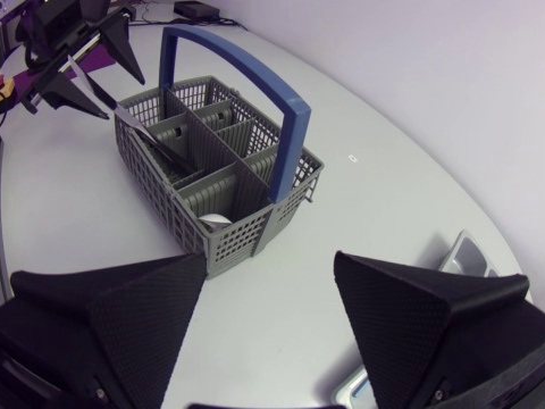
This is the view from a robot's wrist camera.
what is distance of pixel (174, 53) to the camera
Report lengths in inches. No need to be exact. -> Seen from the camera, pixel (174, 53) lies at a depth of 10 inches.
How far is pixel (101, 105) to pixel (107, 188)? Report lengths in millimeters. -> A straight line from pixel (101, 105) to pixel (107, 188) would be 236 millimeters long.
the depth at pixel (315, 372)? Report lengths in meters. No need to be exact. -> Pixel (315, 372) sits 0.25 meters from the camera.
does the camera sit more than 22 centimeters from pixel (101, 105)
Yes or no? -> Yes.
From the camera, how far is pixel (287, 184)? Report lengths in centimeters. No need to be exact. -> In this image, the depth of pixel (287, 184) is roughly 21 centimeters.
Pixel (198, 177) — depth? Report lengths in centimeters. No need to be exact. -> From the lens, pixel (198, 177) is about 30 centimeters away.
